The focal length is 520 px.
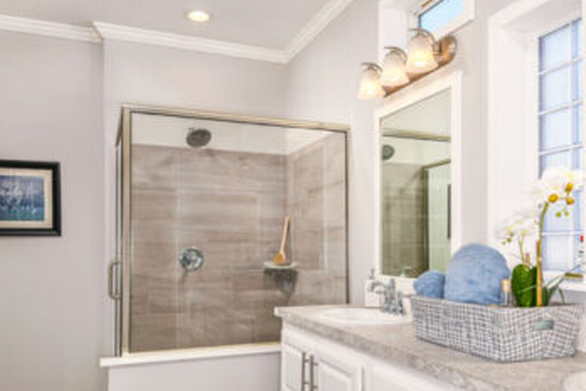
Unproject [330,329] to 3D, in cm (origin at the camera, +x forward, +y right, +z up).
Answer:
(190, 14, -50)

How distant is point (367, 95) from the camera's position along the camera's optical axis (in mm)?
2529

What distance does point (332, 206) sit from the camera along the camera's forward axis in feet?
9.74

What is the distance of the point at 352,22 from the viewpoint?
2.96 meters

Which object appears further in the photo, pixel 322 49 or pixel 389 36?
pixel 322 49

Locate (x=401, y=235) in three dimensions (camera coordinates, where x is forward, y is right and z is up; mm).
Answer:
(2454, 516, -191)

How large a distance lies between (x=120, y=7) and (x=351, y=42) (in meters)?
1.39

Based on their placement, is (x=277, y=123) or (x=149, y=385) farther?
(x=277, y=123)

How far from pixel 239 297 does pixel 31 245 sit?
5.06 ft

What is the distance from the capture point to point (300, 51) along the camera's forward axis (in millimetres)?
3692

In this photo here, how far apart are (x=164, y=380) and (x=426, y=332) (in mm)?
1424

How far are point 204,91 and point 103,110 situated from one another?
26.6 inches

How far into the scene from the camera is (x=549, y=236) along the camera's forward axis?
5.73 ft

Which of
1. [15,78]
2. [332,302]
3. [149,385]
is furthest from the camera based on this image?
[15,78]

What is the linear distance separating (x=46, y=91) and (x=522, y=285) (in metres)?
3.18

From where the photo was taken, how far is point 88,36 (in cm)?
363

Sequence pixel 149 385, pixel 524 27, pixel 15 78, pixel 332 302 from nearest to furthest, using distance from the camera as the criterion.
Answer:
pixel 524 27, pixel 149 385, pixel 332 302, pixel 15 78

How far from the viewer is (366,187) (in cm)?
278

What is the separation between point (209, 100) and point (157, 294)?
159 cm

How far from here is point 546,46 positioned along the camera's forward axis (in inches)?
73.7

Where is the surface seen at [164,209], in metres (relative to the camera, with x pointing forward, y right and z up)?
(2.70, -0.66, -0.08)

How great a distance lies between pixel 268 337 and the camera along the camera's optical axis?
278cm

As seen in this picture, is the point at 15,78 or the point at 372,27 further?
the point at 15,78
